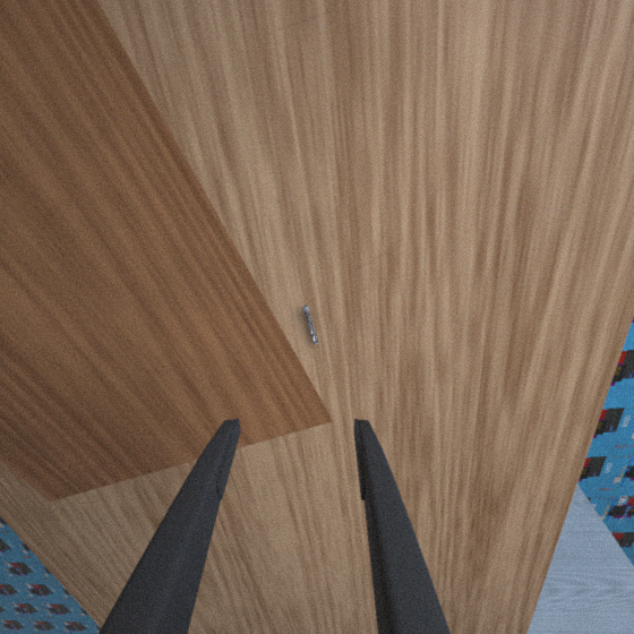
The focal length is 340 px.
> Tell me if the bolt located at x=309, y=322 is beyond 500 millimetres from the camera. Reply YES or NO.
NO
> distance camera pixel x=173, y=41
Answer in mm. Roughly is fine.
Around 146 millimetres
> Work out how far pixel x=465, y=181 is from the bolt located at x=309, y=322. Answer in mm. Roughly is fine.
Around 110 millimetres
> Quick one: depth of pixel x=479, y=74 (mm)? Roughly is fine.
Around 144 millimetres
